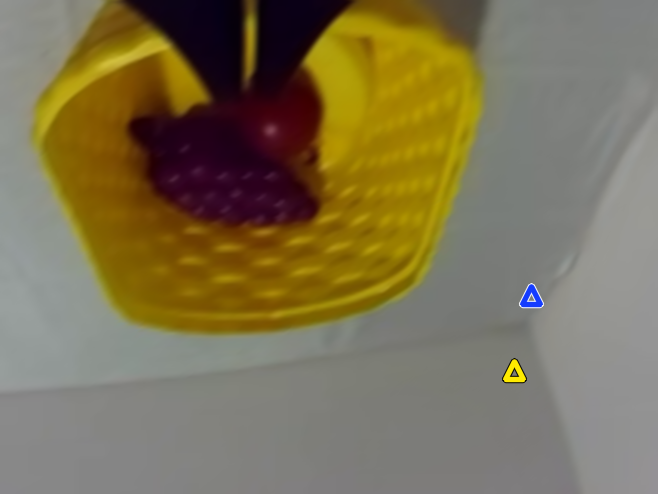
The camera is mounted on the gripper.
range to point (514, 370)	28.8 inches.
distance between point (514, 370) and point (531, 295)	4.1 inches.
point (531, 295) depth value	27.7 inches.
